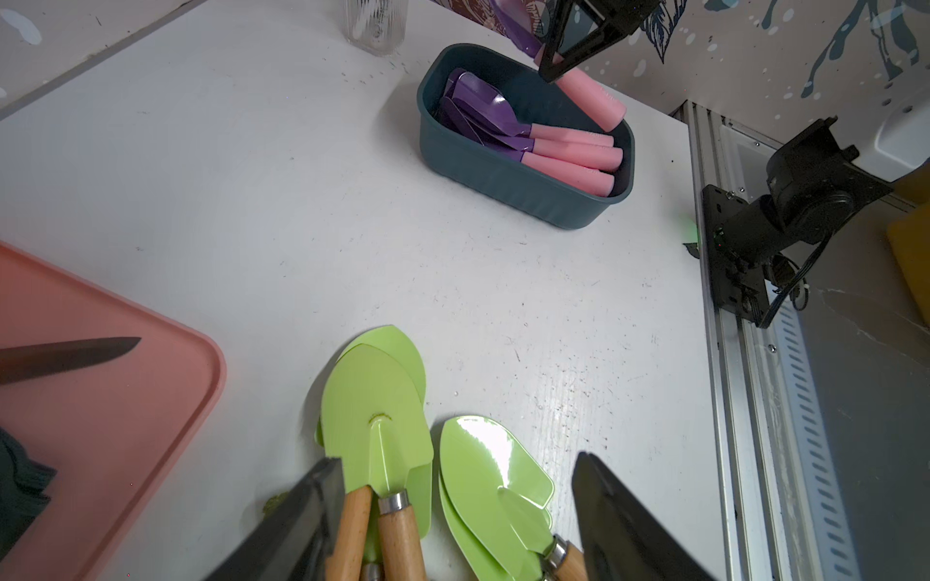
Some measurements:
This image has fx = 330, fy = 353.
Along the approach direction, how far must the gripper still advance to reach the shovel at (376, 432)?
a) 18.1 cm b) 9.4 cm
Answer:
b) 9.4 cm
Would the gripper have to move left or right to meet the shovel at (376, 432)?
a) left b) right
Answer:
a) left
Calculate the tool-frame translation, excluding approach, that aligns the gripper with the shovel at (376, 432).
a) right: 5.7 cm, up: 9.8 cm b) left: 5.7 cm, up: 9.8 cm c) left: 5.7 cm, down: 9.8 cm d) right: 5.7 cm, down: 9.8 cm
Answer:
c) left: 5.7 cm, down: 9.8 cm
